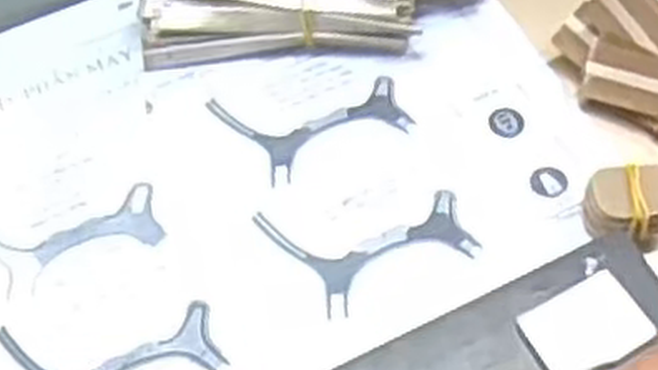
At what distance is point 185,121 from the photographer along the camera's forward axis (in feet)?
1.581

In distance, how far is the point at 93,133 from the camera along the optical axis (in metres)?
0.480

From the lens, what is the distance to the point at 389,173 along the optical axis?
464 mm

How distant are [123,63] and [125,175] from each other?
0.061m

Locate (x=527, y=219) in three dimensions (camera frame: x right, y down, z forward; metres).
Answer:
(0.082, 0.014, 0.450)

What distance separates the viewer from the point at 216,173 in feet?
1.531

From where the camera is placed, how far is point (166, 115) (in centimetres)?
48.3

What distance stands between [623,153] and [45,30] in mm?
270

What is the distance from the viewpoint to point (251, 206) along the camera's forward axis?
1.496 ft

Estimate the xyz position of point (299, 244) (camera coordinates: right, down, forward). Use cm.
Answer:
(-1.2, 2.4, 44.6)

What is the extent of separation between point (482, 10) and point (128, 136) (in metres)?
0.176

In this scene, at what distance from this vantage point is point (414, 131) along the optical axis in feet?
1.556

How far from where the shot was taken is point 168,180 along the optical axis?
0.465 m

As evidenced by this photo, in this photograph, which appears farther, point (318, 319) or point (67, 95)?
point (67, 95)

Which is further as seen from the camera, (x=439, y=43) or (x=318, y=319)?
(x=439, y=43)

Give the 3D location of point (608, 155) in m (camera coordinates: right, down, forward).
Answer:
(0.120, -0.013, 0.463)

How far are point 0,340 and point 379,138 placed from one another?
178mm

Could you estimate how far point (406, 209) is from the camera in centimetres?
45.4

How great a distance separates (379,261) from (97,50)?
0.170 meters

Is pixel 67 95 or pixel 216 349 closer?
pixel 216 349

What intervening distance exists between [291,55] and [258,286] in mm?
117
